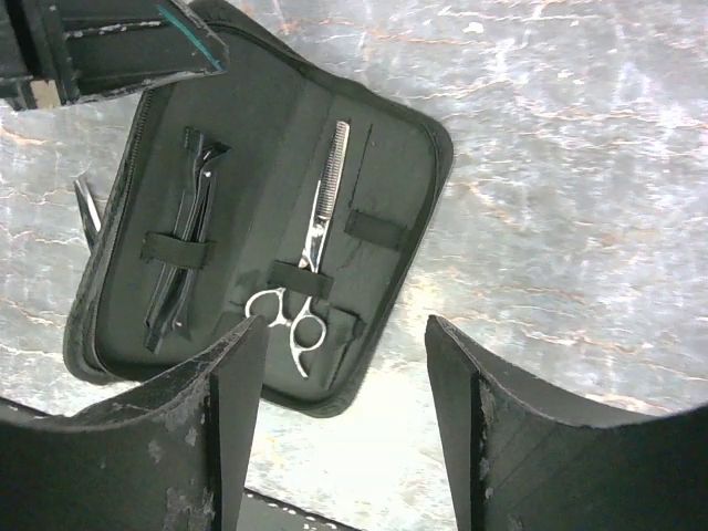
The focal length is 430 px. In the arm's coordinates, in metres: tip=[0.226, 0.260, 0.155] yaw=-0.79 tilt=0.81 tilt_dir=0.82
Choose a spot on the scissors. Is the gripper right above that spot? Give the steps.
Scissors: pixel (328, 185)
Where the gripper would land: (357, 285)
Error right in the image ≈ -0.019 m
Error up in the image ≈ 0.067 m
Image right, in the arm's axes = (cos(yaw), sin(yaw)) = (cos(-0.79), sin(-0.79)) = (0.704, -0.710)
Image up, in the arm's axes = (-sin(yaw), cos(yaw)) = (0.710, 0.704)
Move = error right · image right + error up · image up = -0.019 · (0.704, -0.710) + 0.067 · (0.710, 0.704) = (0.034, 0.061) m
Target = tip + move = (0.226, 0.260) + (0.034, 0.061) = (0.260, 0.321) m
Length of the move = √(0.034² + 0.061²) = 0.070 m
Lined up (within 0.02 m)? 0.070 ≥ 0.02, so no
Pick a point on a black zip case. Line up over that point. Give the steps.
Black zip case: pixel (232, 152)
Where the gripper would land: (357, 285)
Error right in the image ≈ -0.083 m
Error up in the image ≈ 0.091 m
Image right, in the arm's axes = (cos(yaw), sin(yaw)) = (cos(-0.79), sin(-0.79)) = (0.704, -0.710)
Image up, in the arm's axes = (-sin(yaw), cos(yaw)) = (0.710, 0.704)
Move = error right · image right + error up · image up = -0.083 · (0.704, -0.710) + 0.091 · (0.710, 0.704) = (0.006, 0.123) m
Target = tip + move = (0.226, 0.260) + (0.006, 0.123) = (0.232, 0.383) m
Length of the move = √(0.006² + 0.123²) = 0.123 m
Lined up already (within 0.02 m)? 0.123 ≥ 0.02, so no
